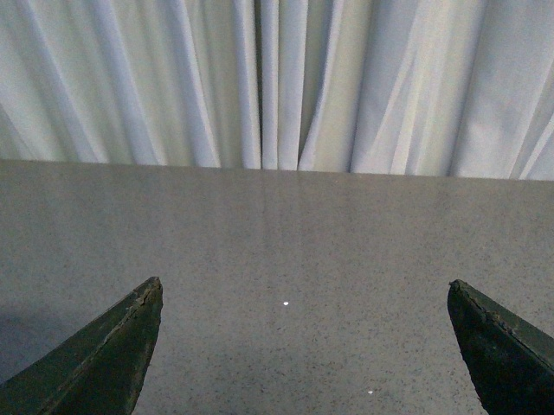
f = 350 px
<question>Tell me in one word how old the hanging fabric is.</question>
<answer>Unknown</answer>
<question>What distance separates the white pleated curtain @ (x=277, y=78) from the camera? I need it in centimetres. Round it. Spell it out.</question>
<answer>fifty-eight centimetres</answer>
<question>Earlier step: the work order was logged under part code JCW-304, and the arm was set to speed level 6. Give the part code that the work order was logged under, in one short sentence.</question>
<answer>The work order was logged under part code JCW-304.</answer>
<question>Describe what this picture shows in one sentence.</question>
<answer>Two dark, ridged gripper fingers reach in from the lower corners over a speckled grey-brown surface, with pale pleated fabric hanging behind it.</answer>
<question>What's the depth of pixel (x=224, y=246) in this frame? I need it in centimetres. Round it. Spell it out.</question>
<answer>forty-nine centimetres</answer>
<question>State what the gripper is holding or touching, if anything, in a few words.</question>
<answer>Nothing, it's empty.</answer>
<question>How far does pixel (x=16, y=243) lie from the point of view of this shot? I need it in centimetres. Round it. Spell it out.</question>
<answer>fifty centimetres</answer>
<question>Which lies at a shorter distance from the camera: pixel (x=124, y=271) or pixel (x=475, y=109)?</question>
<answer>pixel (x=124, y=271)</answer>
